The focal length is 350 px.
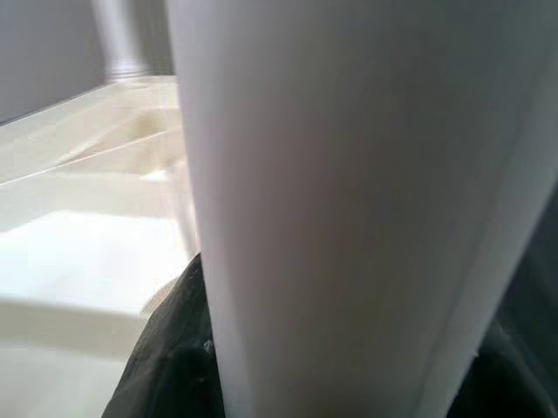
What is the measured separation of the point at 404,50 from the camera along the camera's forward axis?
36mm

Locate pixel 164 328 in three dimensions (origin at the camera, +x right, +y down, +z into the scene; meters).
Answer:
(-0.020, 0.022, 0.061)

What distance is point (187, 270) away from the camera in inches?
2.82

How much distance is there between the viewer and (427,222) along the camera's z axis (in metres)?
0.045

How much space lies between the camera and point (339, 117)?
1.55 inches

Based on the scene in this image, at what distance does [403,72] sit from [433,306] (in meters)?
0.035

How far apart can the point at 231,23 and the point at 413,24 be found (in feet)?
0.060

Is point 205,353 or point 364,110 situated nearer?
point 364,110

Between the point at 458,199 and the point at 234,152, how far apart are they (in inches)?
1.11

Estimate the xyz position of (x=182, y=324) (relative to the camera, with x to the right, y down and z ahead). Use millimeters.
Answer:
(-17, 21, 61)

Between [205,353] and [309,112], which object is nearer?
[309,112]

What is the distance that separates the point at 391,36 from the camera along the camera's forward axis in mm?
35

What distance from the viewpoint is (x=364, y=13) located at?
34mm

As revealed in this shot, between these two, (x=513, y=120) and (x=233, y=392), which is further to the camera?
(x=233, y=392)

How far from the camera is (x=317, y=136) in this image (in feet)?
0.132

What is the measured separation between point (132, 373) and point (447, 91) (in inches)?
2.39

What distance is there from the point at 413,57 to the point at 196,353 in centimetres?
5.4

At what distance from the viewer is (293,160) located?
0.041m

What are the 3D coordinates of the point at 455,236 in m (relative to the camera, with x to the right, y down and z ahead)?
(0.024, 0.004, 0.048)

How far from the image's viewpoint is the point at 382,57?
36mm
